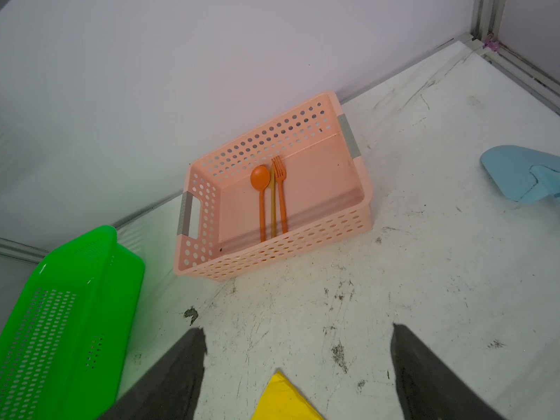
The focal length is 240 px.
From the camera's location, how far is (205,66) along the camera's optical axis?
40.1cm

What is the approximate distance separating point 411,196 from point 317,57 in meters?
0.283

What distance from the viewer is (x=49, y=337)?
52.2 cm

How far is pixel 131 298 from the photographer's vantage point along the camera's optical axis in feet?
1.555

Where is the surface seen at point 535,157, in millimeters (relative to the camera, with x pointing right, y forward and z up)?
(288, 245, 56)

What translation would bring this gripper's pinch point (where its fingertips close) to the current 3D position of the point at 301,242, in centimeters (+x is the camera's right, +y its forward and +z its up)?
(2.5, 22.3, 0.8)

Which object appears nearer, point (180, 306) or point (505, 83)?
point (505, 83)

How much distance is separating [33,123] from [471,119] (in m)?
0.723

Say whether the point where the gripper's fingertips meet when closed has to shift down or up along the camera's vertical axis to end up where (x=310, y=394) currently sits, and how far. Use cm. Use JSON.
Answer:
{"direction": "down", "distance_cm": 15.2}

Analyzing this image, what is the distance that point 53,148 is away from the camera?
0.480 m

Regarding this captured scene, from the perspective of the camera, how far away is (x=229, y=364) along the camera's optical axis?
0.340m

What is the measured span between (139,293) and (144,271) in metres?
0.043

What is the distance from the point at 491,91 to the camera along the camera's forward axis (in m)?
0.320

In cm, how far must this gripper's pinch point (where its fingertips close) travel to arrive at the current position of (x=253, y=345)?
27.4

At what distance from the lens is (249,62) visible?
0.405 meters

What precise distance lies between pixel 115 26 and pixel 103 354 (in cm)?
47.1

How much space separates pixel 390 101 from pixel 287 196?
24.1 cm

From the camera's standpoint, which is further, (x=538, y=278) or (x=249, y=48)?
(x=249, y=48)

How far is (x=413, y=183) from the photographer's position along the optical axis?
0.321 metres

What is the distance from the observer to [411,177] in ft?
1.069

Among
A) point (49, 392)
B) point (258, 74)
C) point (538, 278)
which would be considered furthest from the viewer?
point (49, 392)

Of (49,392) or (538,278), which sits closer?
(538,278)

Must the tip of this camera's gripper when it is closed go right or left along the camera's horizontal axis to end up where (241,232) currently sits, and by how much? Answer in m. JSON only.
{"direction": "left", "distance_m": 0.073}

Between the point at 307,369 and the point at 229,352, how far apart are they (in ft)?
0.396

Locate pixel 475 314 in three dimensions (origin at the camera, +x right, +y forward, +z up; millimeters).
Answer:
(202, 232, -101)

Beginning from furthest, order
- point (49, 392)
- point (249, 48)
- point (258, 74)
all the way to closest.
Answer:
1. point (49, 392)
2. point (258, 74)
3. point (249, 48)

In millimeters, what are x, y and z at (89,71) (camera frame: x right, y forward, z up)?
(-302, 386, 207)
